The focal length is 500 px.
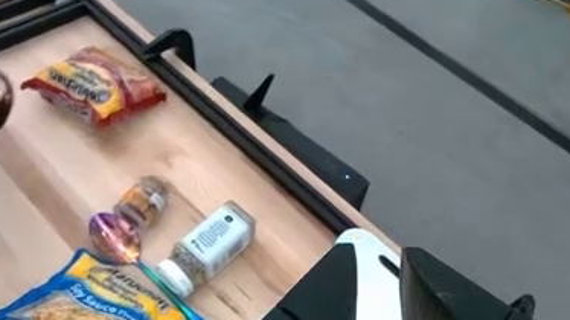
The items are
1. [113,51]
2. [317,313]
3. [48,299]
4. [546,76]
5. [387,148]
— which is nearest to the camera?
[317,313]

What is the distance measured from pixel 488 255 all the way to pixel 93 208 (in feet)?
4.36

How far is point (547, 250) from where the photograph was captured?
1574 millimetres

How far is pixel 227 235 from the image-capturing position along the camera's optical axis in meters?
0.54

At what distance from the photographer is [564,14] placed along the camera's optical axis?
7.884ft

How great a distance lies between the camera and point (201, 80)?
0.71 meters

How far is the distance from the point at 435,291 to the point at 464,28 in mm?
2421

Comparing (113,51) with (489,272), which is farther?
(489,272)

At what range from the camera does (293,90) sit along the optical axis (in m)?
1.94

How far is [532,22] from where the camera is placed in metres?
2.35

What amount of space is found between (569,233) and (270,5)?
1544 mm

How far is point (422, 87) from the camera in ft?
6.57

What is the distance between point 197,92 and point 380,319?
0.40 meters

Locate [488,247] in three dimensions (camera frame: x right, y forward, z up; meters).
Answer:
(0.673, 1.565, -0.289)

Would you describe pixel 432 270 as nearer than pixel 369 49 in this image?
Yes

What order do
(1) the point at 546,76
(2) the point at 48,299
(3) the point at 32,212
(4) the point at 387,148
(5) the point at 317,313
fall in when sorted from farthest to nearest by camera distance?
1. (1) the point at 546,76
2. (4) the point at 387,148
3. (3) the point at 32,212
4. (2) the point at 48,299
5. (5) the point at 317,313

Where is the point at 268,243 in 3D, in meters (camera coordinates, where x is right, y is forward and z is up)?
(-0.017, 0.580, -0.097)

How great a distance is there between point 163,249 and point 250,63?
1527 millimetres

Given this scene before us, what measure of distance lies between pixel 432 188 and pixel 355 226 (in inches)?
47.09

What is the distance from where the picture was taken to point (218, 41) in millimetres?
2077

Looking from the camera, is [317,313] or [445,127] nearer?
[317,313]

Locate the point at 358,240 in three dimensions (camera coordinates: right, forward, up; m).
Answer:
(0.078, 0.510, -0.084)

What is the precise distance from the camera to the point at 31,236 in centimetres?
56.5
